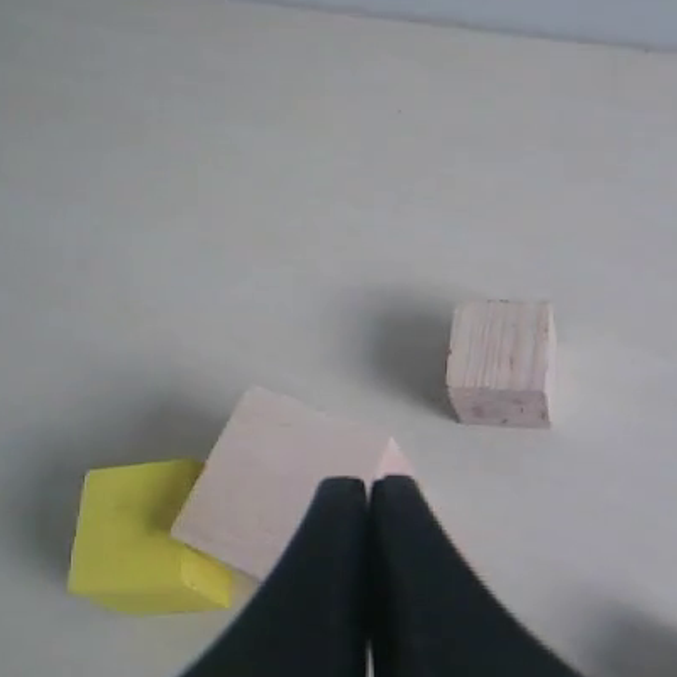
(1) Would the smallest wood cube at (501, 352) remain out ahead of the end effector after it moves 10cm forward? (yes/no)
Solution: yes
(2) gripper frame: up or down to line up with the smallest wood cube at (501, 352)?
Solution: down
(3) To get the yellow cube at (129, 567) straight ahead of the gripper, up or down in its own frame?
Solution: down
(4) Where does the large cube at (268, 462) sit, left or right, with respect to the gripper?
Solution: left
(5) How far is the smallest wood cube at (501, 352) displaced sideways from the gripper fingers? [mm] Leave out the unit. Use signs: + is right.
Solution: 74
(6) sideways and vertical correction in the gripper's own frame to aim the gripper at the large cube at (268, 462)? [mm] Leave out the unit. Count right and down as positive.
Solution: -40, 130
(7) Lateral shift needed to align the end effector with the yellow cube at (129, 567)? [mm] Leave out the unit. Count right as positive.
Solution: -108
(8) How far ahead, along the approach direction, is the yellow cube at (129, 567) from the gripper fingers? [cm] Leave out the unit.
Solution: 23.4
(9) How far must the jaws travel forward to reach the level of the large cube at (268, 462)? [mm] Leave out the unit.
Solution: 238
